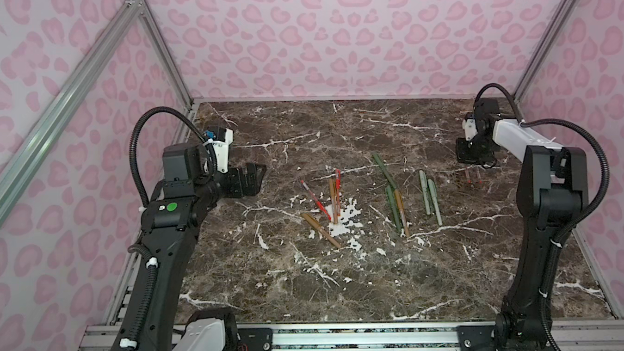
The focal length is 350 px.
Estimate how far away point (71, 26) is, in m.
0.748
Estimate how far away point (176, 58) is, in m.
1.141
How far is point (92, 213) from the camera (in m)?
0.815
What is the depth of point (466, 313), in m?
0.793
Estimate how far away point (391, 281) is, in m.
0.837
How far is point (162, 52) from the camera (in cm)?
107.9
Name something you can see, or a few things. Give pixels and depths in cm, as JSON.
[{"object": "gold pen", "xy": [332, 184], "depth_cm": 100.2}, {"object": "gold pen", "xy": [305, 215], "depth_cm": 94.4}, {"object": "dark green pen short", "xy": [390, 195], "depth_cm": 97.7}, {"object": "dark green pen long", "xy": [374, 153], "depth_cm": 107.1}, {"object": "gold pen thin", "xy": [398, 193], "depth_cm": 98.4}]
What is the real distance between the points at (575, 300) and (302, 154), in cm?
78.7
